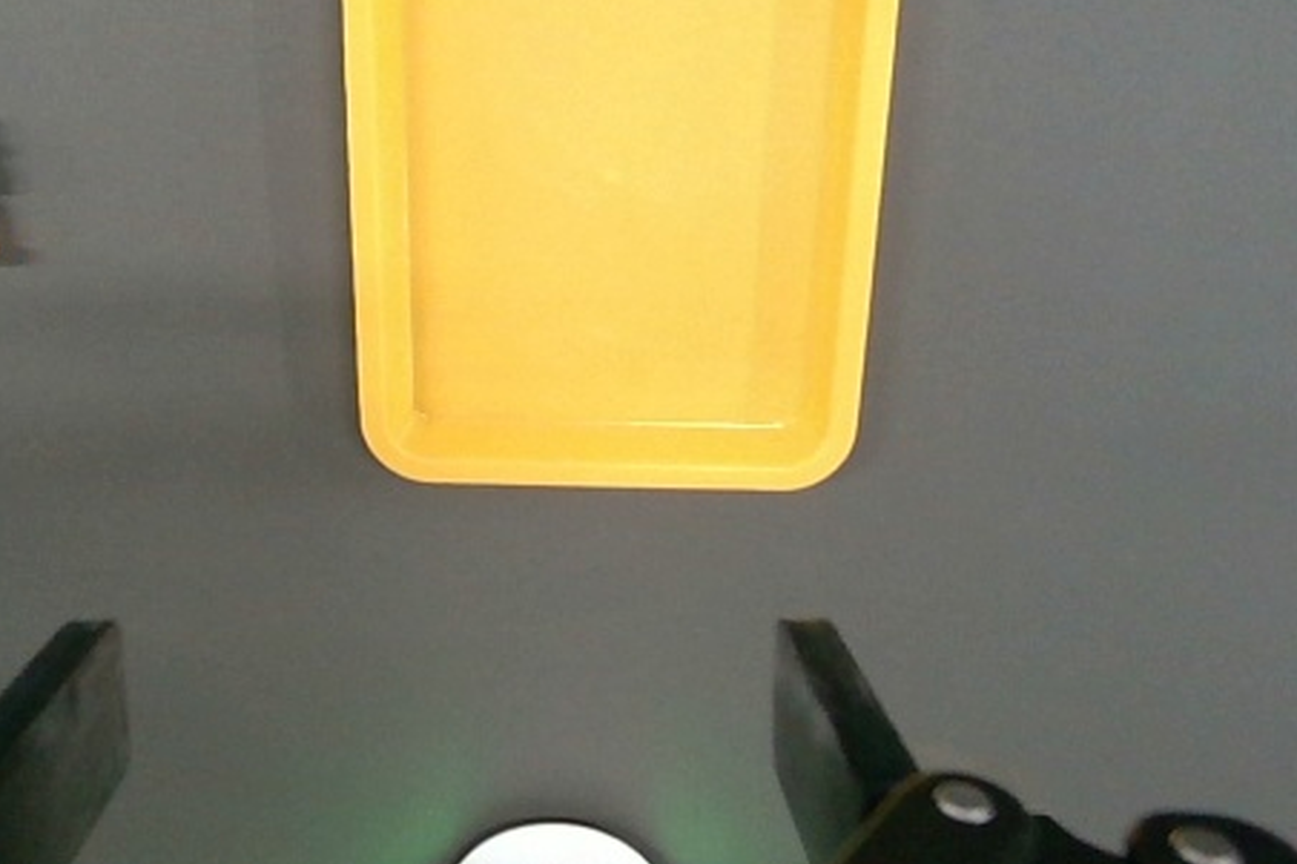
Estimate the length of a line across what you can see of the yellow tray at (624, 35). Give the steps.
Physical size: about 26.2 cm
Edges: (351, 157), (878, 164)
Size in the image = sqrt((878 - 351)^2 + (164 - 157)^2) = 527 px
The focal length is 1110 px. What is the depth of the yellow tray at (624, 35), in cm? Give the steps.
Depth = focal length * physical size / size in the image = 1110 * 26.2 / 527 = 55.2 cm
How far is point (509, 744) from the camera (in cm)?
69.0
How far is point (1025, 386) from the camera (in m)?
0.604
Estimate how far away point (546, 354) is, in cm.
61.3
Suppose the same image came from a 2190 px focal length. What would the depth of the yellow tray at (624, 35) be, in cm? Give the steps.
Depth = focal length * physical size / size in the image = 2190 * 26.2 / 527 = 108.9 cm
